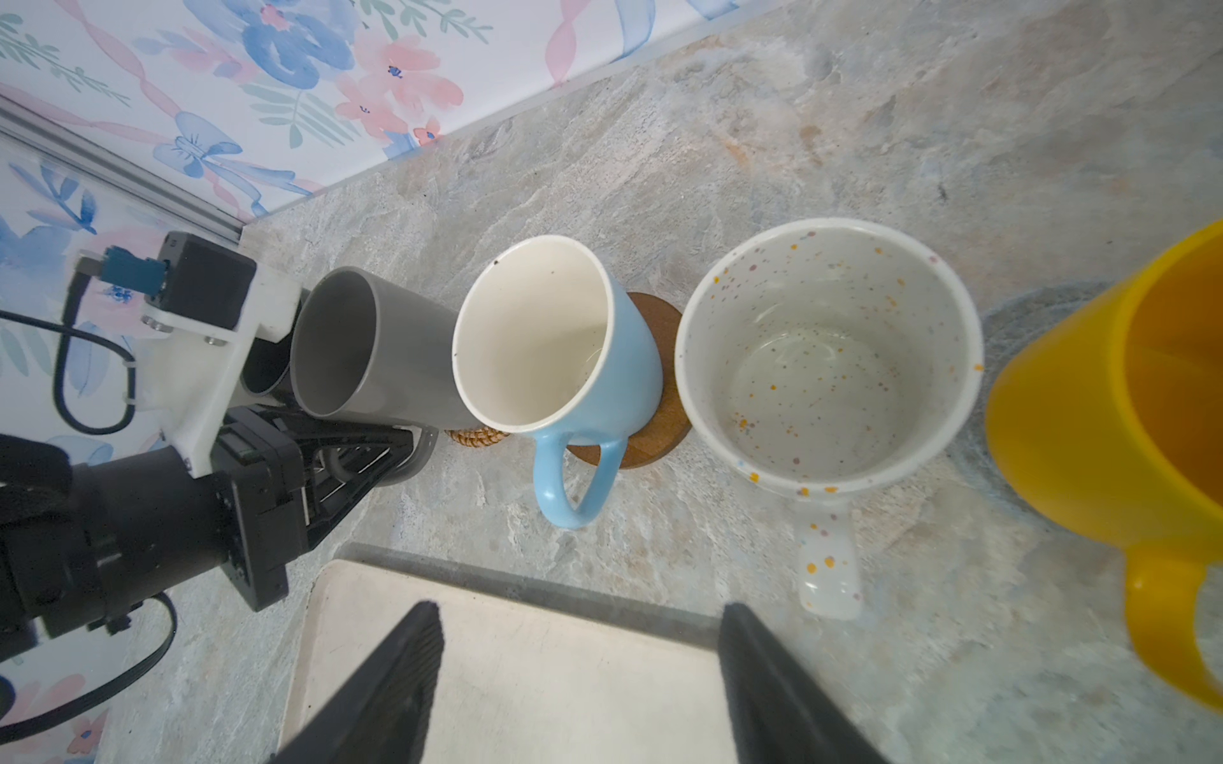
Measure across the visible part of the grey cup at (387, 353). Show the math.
Physical size ≈ 7.4 cm
Edges: (383, 423), (393, 284)
Apparent size = √((393 - 383)² + (423 - 284)²) = 139 px
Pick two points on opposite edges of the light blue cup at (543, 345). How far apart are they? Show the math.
Physical size ≈ 11.6 cm
Edges: (488, 267), (622, 457)
Apparent size = √((622 - 488)² + (457 - 267)²) = 232 px
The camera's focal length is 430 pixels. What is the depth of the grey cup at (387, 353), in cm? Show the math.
Depth = focal length × physical size / apparent size = 430 × 7.4 / 139 = 22.9 cm
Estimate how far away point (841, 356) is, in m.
0.216
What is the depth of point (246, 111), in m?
0.473
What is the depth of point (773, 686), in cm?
6.9
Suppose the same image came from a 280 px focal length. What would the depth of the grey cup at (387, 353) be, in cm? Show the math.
Depth = focal length × physical size / apparent size = 280 × 7.4 / 139 = 14.9 cm
